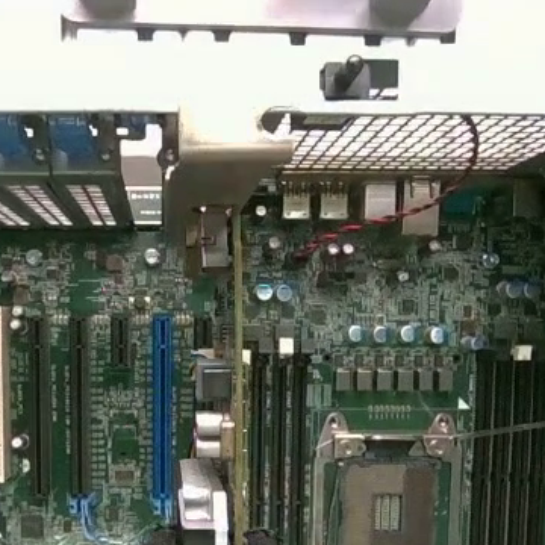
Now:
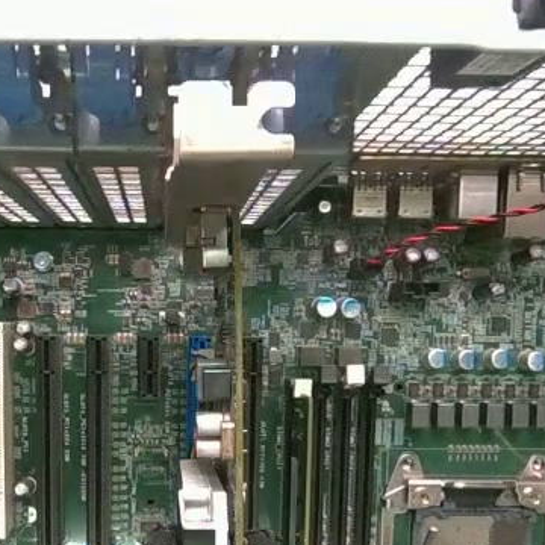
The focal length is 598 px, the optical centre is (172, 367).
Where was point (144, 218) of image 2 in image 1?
[114, 221]
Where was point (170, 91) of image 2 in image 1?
[118, 132]
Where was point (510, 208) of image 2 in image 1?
[405, 210]
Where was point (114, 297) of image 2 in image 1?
[92, 286]
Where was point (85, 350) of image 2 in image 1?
[68, 329]
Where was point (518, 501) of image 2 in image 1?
[426, 452]
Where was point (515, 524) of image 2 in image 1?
[424, 471]
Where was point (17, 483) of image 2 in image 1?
[13, 438]
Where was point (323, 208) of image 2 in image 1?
[259, 211]
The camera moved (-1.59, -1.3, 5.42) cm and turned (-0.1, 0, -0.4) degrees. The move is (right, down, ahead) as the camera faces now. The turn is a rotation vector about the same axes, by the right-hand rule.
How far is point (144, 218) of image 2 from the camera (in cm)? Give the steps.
Match in image 1: (114, 221)
Lens distortion: small
With the camera's turn undone = (114, 221) rotated by (0.1, 0, 0.4) degrees = (115, 219)
Disparity in x = 115 - 144 = -29 px
Pixels from centre = 115 - 172 = -57 px
Depth = (focal length · move right - pixels from centre · move ahead) / disparity = (598 · (-1.59) - (-57) · 5.42) / (-29) = (-950.82 - (-308.94)) / (-29) = -641.88 / (-29) = 22.1 cm
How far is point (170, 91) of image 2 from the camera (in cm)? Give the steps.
Match in image 1: (118, 132)
Lens distortion: small
With the camera's turn undone = (118, 132) rotated by (0.1, 0, 0.4) degrees = (120, 130)
Disparity in x = 120 - 170 = -50 px
Pixels from centre = 120 - 172 = -52 px
Depth = (focal length · move right - pixels from centre · move ahead) / disparity = (598 · (-1.59) - (-52) · 5.42) / (-50) = (-950.82 - (-281.84)) / (-50) = -668.98 / (-50) = 13.4 cm
